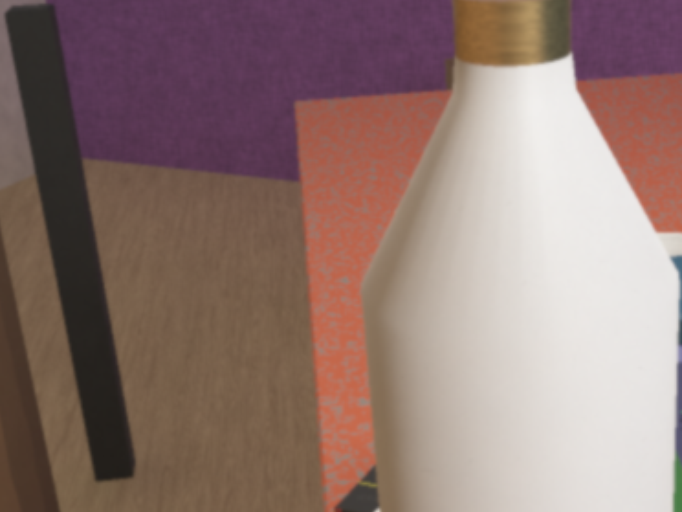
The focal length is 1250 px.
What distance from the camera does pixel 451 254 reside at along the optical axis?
1.028 ft

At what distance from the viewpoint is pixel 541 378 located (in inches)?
12.11

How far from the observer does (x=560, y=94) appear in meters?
0.31

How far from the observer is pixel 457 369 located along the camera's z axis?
0.31 metres

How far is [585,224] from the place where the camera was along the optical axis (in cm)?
31.0

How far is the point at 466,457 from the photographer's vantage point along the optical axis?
32.1 cm

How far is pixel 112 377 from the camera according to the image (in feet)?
7.77

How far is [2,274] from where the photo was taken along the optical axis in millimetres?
1512
